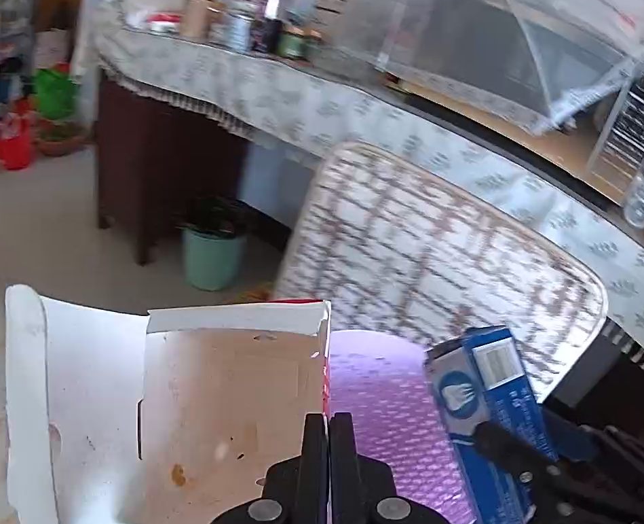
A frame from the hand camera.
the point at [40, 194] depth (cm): 182.2
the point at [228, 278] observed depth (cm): 153.8
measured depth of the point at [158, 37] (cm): 105.4
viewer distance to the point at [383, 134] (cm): 79.8
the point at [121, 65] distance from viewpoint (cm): 118.6
